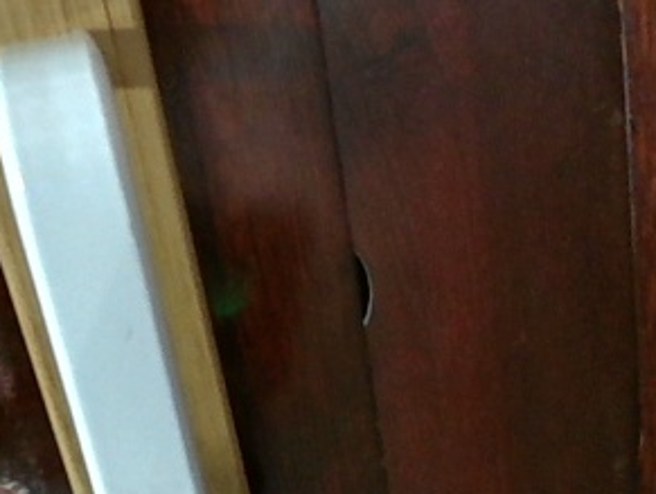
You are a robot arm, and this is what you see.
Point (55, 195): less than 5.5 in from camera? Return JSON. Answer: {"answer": true}
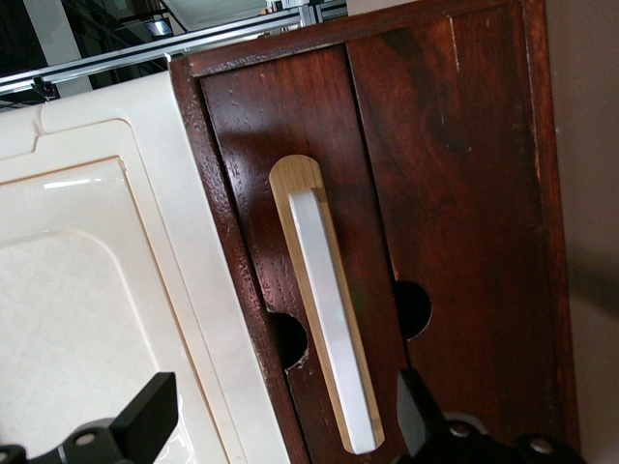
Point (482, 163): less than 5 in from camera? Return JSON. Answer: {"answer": false}
